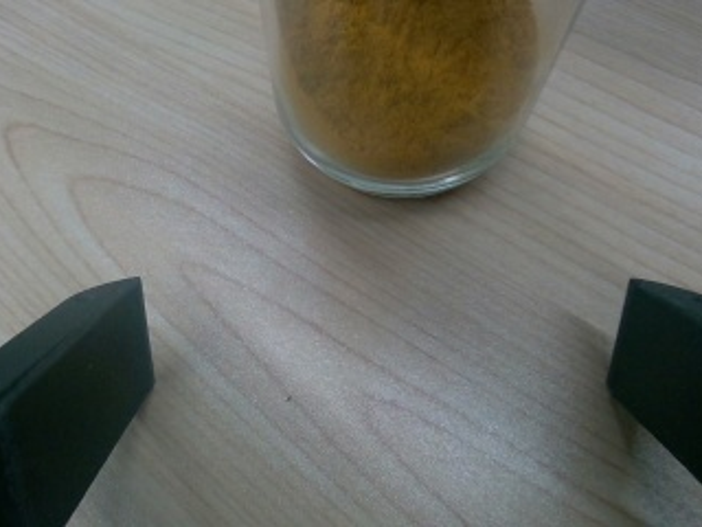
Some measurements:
Does the surface at <417, 196> lie farther from the camera than the surface at <665, 55>? Reply YES or NO. NO
checking depth order, the surface at <698, 73> or the surface at <521, 361> nearer the camera? the surface at <521, 361>
I'd like the distance from the camera to the surface at <409, 343>. 8.9 cm
Estimate depth: the surface at <360, 350>. 8.8 cm
What distance is the surface at <503, 367> from the camera at? 8.7 cm
What is the distance between the surface at <409, 343> and the surface at <417, 196>, measured point to point? 3.3 cm
